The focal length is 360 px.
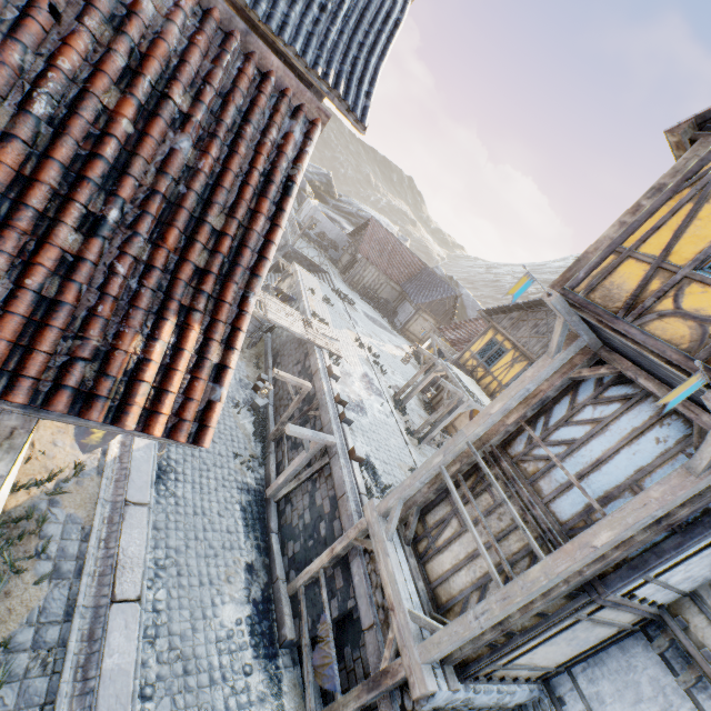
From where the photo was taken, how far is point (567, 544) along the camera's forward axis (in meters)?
5.16

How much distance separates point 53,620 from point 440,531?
6616mm

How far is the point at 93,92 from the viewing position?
2.70 meters

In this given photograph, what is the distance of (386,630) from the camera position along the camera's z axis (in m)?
7.03

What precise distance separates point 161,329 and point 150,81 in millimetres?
2059

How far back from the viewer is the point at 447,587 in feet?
23.7

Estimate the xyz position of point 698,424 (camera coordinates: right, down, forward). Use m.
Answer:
(5.00, 1.01, 5.19)

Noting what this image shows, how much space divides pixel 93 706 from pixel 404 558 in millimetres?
5590

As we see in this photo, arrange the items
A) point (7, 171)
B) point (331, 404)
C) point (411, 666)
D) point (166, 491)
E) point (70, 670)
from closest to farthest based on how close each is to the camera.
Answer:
1. point (7, 171)
2. point (70, 670)
3. point (411, 666)
4. point (166, 491)
5. point (331, 404)

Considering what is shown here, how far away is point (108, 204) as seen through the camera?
2.81 meters

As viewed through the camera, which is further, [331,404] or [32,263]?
[331,404]

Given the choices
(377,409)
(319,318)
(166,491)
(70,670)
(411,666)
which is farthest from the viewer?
(319,318)

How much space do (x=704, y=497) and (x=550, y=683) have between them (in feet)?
19.5

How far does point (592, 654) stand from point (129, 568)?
29.1ft

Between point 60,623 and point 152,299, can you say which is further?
point 60,623

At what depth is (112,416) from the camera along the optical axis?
2805 millimetres

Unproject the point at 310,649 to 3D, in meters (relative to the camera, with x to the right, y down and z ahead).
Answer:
(-1.07, 6.97, 8.44)

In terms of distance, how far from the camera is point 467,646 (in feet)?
20.0

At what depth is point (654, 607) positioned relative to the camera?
20.9 feet

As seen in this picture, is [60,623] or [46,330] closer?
[46,330]

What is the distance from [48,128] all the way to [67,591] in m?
5.25

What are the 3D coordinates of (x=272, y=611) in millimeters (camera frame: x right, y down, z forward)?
(-2095, 6483, 9000)

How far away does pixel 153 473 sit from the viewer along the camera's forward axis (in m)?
6.41
